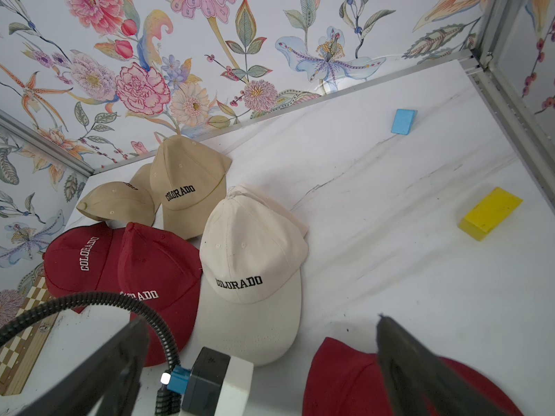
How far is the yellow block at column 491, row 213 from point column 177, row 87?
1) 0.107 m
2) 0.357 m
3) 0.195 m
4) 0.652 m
4
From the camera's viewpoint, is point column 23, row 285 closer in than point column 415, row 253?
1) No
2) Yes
1
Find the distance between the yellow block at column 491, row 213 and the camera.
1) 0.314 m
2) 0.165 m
1
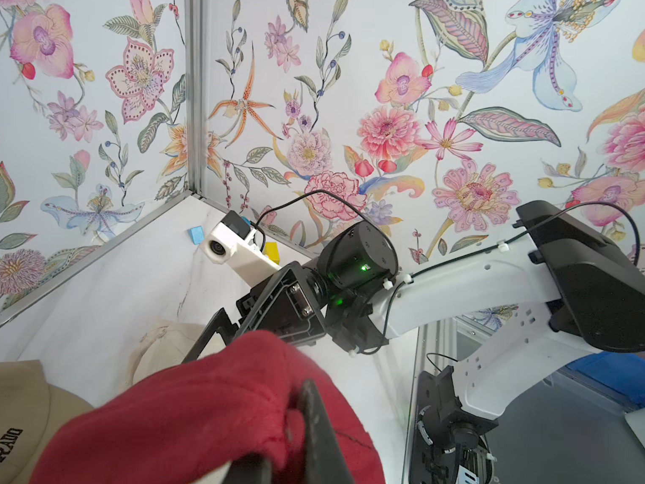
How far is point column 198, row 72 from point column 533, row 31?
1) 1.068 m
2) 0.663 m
2
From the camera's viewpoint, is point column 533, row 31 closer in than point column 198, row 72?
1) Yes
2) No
1
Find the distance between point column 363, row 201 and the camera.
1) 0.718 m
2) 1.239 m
1
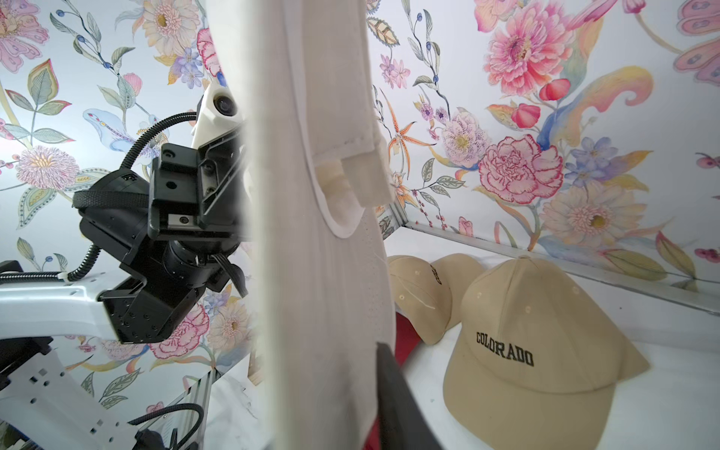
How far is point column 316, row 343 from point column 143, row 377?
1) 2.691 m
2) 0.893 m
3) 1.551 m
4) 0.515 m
2
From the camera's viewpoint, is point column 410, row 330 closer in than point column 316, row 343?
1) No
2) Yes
1
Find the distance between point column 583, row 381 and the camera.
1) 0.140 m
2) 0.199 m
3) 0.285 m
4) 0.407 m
3
